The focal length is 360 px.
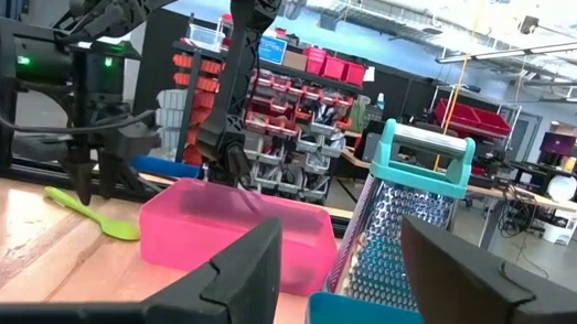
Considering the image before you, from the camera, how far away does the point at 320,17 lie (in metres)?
4.653

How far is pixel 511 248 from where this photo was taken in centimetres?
340.7

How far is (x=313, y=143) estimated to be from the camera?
220.5cm

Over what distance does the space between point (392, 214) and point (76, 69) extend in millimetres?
416

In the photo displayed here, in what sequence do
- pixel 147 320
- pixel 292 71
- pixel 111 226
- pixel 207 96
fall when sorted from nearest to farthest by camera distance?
pixel 147 320, pixel 111 226, pixel 292 71, pixel 207 96

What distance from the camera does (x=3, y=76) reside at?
391mm

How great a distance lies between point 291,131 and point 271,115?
0.603 feet

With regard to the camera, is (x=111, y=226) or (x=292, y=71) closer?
(x=111, y=226)

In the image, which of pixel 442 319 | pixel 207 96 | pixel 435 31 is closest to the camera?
pixel 442 319

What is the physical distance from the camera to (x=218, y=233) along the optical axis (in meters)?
0.437

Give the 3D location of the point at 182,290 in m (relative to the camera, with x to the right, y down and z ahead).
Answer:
(-0.018, 0.022, 0.062)

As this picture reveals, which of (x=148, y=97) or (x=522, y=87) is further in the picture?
(x=522, y=87)

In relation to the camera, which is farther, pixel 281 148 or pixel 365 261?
pixel 281 148

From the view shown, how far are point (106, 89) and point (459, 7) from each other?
468.4cm

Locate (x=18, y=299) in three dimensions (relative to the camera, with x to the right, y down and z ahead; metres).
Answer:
(-0.257, 0.131, 0.347)

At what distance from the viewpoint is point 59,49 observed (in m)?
0.421

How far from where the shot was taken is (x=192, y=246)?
0.443m

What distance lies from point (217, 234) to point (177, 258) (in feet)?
0.207

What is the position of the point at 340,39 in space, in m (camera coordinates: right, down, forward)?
(0.687, -1.616, 4.680)

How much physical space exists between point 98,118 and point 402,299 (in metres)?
0.439

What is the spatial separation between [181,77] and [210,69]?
25.6 cm

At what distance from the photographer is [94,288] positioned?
0.386 metres

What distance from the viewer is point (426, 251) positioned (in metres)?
0.086
